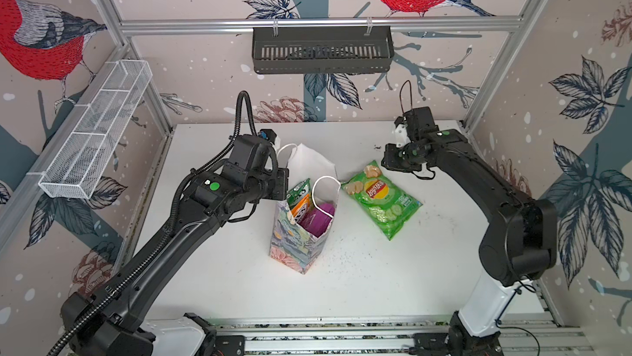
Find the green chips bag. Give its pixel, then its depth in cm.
(377, 194), 96.9 cm
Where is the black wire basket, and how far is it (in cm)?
(294, 52), 106.7 cm
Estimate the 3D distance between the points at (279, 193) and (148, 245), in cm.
27.4
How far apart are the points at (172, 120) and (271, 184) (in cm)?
78.7
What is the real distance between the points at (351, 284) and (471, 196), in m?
0.433
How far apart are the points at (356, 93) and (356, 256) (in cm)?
58.7
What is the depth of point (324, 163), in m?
0.800
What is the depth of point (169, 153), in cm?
116.2
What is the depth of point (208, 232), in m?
0.490
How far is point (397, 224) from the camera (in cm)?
92.9
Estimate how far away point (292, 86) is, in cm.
115.3
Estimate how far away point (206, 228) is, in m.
0.482
